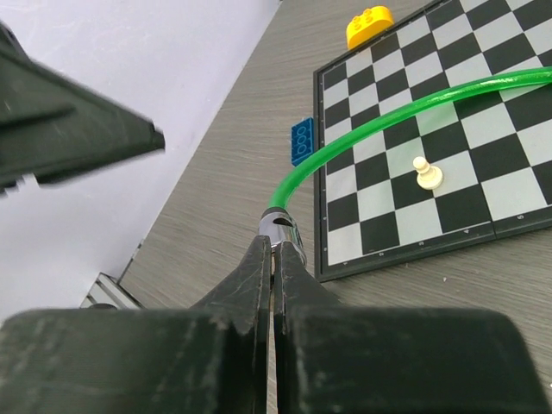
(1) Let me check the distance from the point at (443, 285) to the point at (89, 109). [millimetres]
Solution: 274
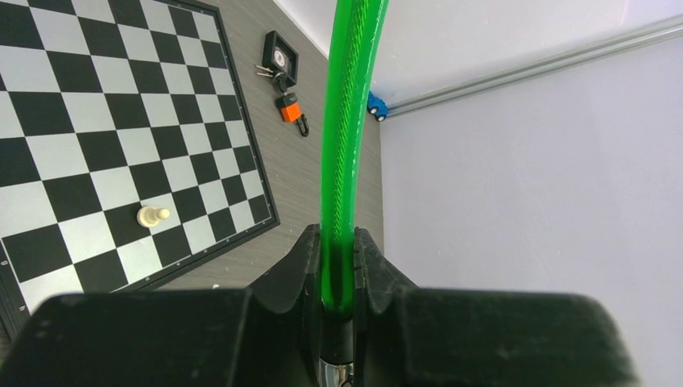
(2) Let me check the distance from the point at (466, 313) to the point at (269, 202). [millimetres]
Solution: 486
